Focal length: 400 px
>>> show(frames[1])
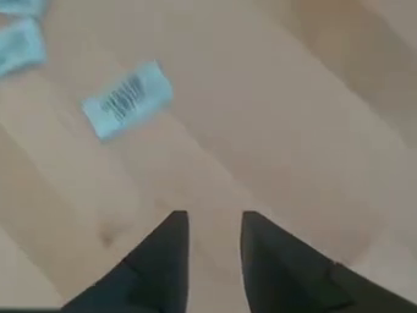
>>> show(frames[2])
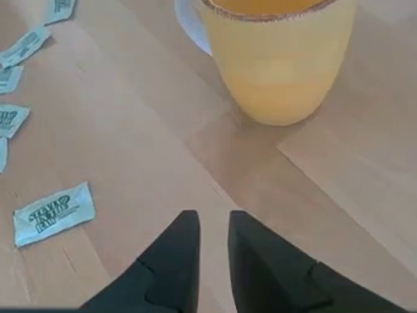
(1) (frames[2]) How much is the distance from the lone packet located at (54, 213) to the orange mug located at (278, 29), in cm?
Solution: About 19.3 cm
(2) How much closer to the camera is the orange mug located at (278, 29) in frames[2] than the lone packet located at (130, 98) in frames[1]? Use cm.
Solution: 7.6 cm
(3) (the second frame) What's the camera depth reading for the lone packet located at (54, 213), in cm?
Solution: About 28.8 cm
